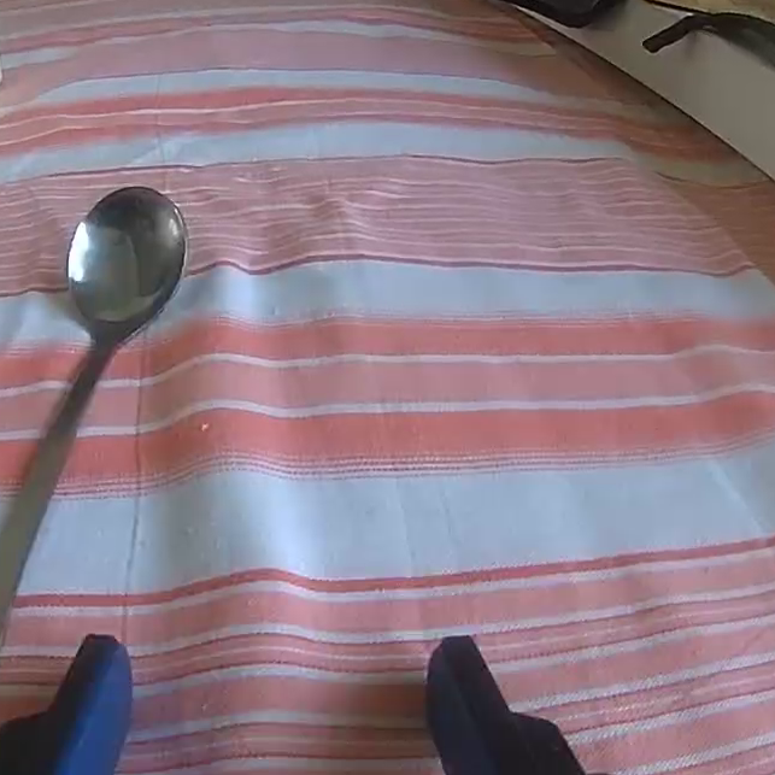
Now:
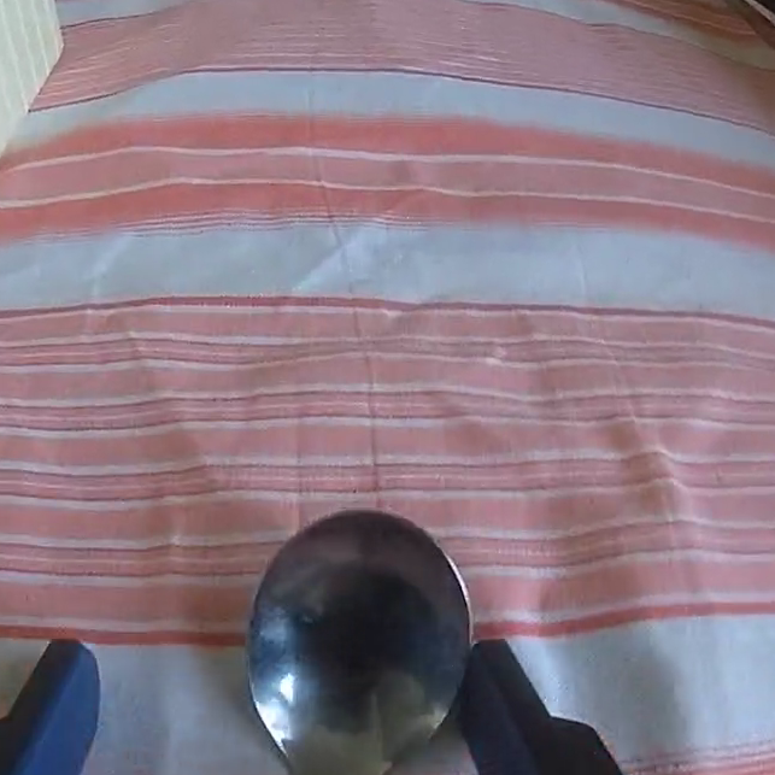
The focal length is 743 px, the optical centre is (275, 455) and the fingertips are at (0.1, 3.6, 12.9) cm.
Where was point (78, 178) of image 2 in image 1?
[7, 135]
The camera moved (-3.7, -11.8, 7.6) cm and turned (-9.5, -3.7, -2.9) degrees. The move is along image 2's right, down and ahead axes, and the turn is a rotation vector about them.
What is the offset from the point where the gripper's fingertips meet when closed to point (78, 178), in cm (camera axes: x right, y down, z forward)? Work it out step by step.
Match in image 1: (7, 135)
Lens distortion: too large to triangulate
Estimated depth ≈ 20.1 cm
Right of the camera ≈ -5.7 cm
Down from the camera ≈ -8.1 cm
Offset = (right, down, depth) − fingertips = (-5.7, -8.1, 20.1) − (0.1, 3.6, 12.9) = (-5.8, -11.7, 7.2) cm
Is that point where the fingertips would close? no
